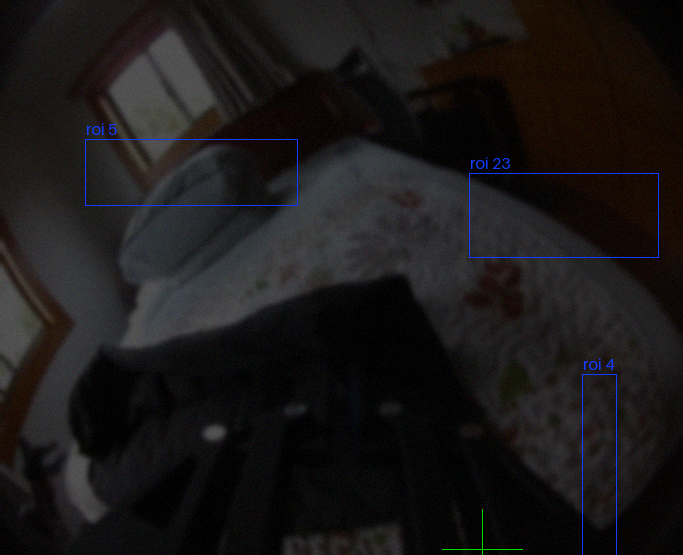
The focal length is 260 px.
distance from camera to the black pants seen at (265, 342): 150 millimetres
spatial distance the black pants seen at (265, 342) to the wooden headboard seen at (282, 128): 1871 millimetres
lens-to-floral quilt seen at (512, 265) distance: 234 millimetres
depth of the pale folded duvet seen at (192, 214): 885 millimetres
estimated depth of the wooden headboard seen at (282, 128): 1559 millimetres
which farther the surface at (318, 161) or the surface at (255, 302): The surface at (318, 161)
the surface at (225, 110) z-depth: 1381 millimetres
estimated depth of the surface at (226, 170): 883 millimetres
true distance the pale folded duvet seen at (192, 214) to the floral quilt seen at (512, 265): 1045 millimetres
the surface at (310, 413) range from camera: 75 millimetres
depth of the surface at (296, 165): 1687 millimetres
